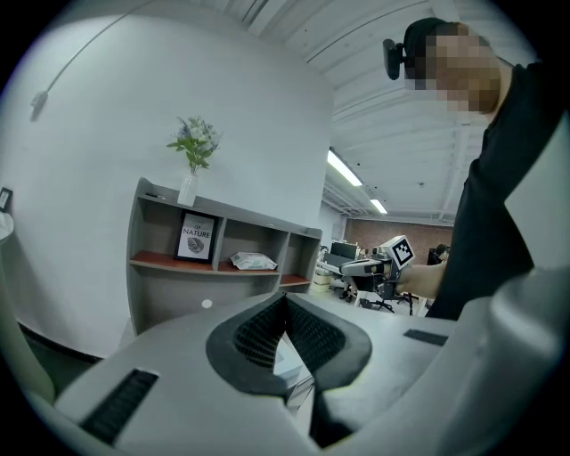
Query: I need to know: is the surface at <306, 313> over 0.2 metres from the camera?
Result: Nope.
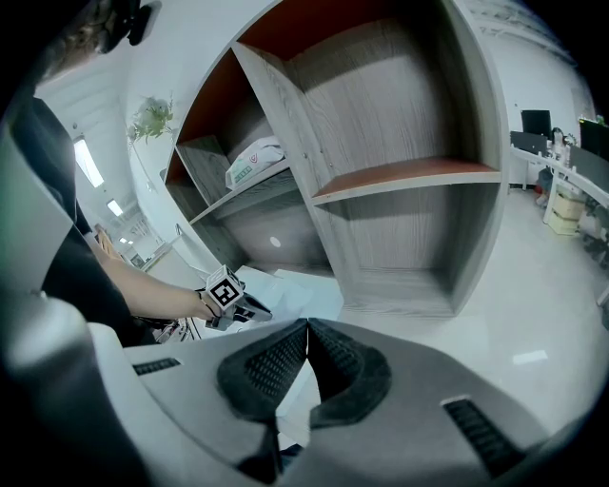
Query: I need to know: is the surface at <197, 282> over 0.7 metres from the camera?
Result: Yep.
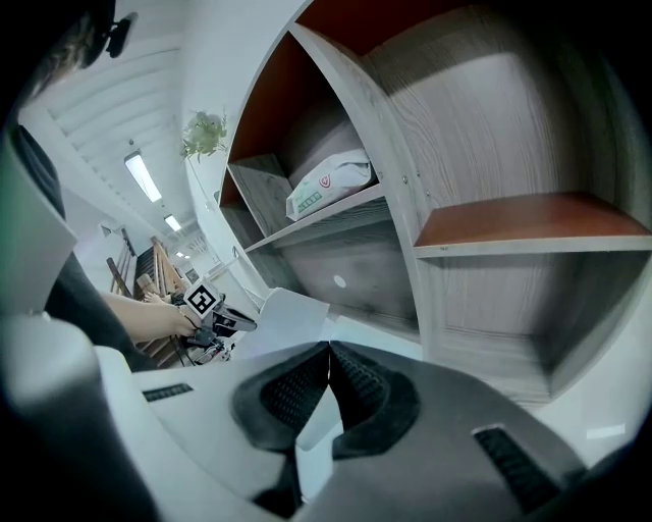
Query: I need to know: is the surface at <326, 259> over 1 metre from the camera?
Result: Nope.
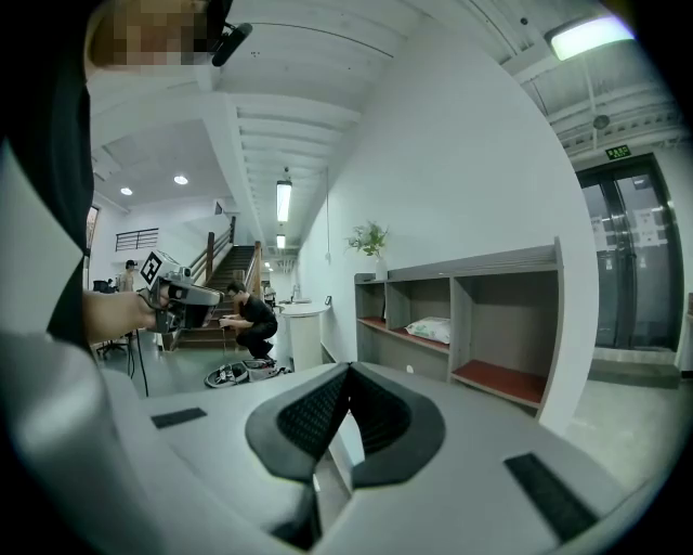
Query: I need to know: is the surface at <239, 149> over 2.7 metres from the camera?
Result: Nope.
